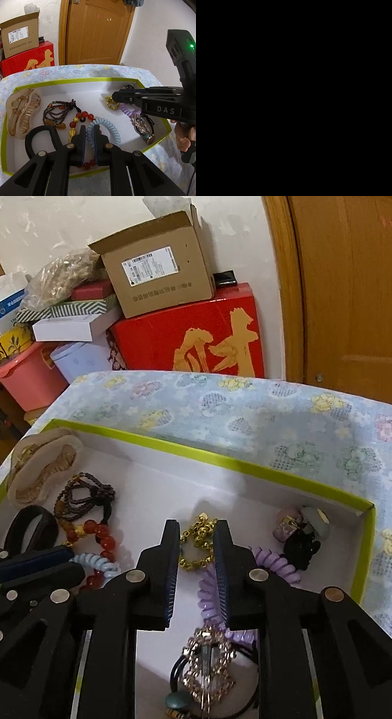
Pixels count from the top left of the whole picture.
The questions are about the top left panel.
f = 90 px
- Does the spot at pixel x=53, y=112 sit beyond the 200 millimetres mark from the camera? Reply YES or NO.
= NO.
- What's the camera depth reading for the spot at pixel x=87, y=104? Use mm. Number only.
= 173
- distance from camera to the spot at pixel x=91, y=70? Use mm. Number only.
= 263
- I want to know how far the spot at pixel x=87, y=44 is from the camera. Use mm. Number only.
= 806
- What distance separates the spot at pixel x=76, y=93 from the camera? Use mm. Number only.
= 185
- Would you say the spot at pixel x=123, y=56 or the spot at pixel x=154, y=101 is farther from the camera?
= spot at pixel x=123, y=56
